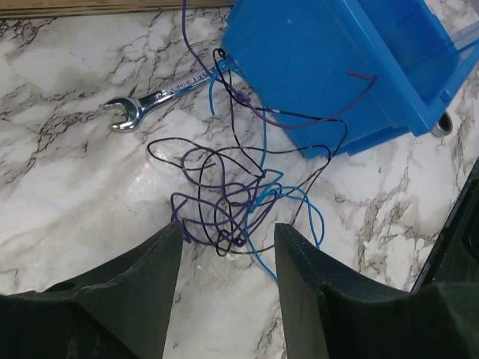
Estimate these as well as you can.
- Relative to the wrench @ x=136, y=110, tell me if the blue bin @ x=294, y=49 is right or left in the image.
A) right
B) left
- A
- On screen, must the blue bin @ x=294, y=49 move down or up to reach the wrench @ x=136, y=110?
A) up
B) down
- B
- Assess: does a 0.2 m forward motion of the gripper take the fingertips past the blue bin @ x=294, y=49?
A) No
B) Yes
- B
